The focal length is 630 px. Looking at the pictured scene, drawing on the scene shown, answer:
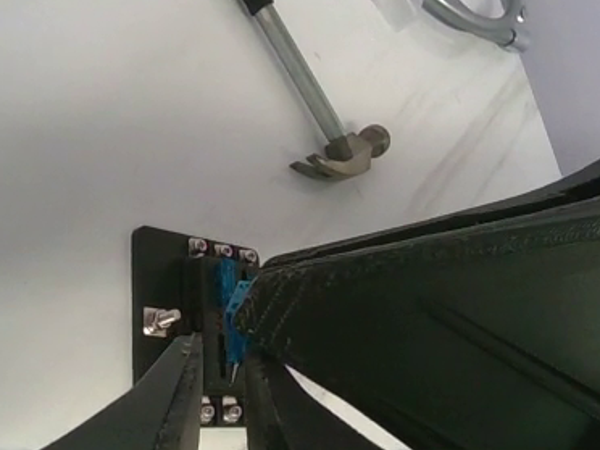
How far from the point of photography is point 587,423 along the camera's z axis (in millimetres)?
116

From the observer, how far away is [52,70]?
264 millimetres

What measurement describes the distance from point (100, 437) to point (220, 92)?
10.81 inches

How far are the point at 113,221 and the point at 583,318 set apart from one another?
0.197 m

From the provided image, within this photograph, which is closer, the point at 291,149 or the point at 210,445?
the point at 210,445

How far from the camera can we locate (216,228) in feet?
1.005

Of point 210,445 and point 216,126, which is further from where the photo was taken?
point 216,126

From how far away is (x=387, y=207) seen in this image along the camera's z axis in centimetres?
42.2

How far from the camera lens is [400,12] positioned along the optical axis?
0.495m

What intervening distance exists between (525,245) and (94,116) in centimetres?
21.1

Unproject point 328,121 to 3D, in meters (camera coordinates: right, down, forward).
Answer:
(0.016, -0.060, 0.383)

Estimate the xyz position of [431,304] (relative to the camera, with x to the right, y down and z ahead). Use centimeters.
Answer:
(2.4, 1.5, 11.9)

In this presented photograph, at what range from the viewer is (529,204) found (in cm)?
14.0

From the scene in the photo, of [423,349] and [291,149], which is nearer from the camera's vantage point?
[423,349]

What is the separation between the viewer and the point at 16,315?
21.9 centimetres

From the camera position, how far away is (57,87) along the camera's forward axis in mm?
264

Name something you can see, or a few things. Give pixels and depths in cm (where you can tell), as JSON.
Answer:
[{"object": "fuse box", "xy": [166, 278], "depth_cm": 26.7}, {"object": "blue fuse", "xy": [223, 295]}]
